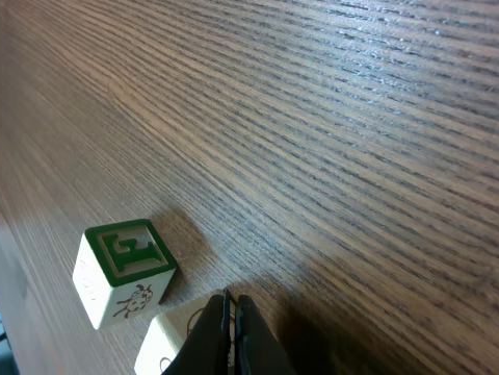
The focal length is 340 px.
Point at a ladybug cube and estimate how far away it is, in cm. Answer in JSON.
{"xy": [125, 269], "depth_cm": 12.7}
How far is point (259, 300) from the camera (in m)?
0.110
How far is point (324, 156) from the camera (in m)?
0.087
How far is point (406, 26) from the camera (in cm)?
7.1
